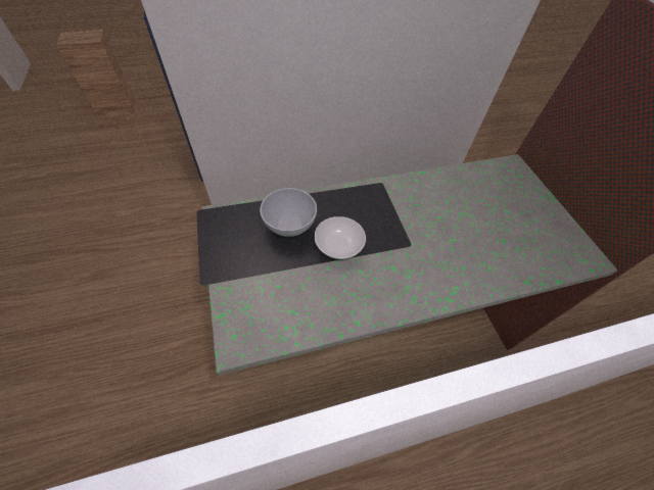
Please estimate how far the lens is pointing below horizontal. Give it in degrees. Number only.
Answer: 55
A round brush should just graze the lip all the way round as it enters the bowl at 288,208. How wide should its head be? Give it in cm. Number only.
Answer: 15.5
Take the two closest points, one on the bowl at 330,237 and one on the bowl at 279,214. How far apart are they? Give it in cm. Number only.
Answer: 1.7
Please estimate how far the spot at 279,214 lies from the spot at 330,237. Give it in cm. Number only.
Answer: 17.5
